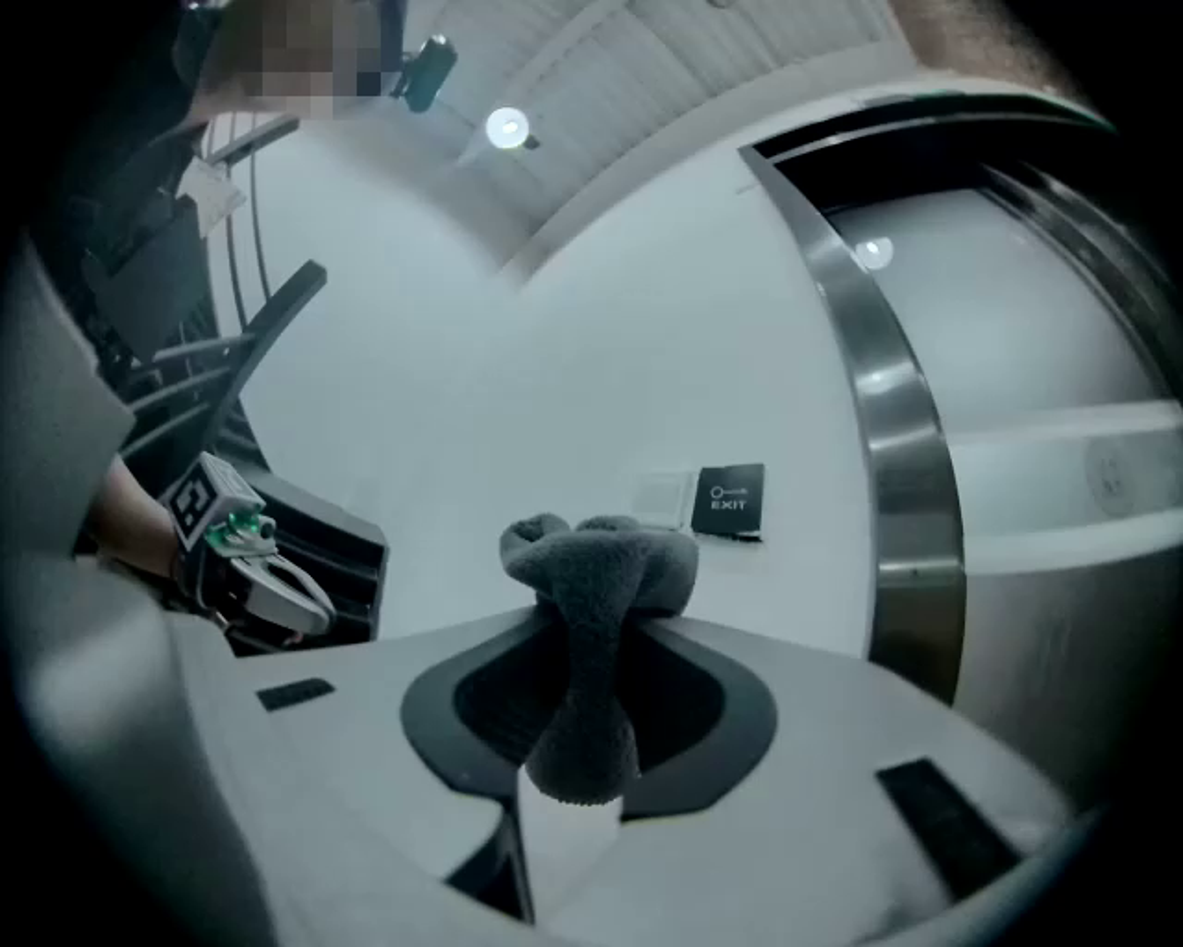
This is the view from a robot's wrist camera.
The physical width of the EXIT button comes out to 7.7 centimetres.
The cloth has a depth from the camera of 8.6 centimetres.
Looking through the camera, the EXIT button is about 29.9 centimetres away.
